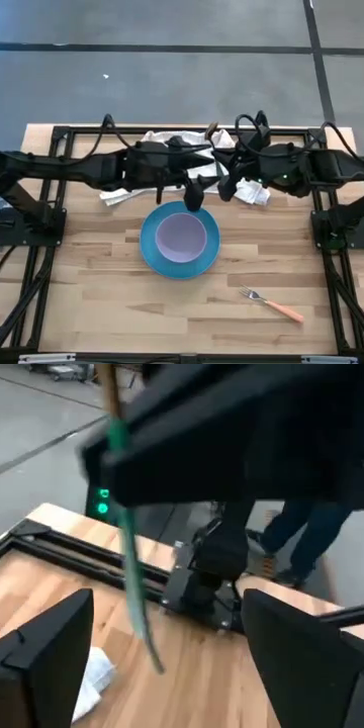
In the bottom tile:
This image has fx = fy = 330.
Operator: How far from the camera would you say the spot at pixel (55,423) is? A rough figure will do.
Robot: 380 cm
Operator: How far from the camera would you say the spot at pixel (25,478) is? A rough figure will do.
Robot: 259 cm
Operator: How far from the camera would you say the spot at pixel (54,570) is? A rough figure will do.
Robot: 58 cm
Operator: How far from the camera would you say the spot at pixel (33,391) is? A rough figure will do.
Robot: 445 cm
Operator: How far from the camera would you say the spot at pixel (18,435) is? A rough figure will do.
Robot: 325 cm
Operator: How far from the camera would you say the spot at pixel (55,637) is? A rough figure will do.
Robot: 7 cm
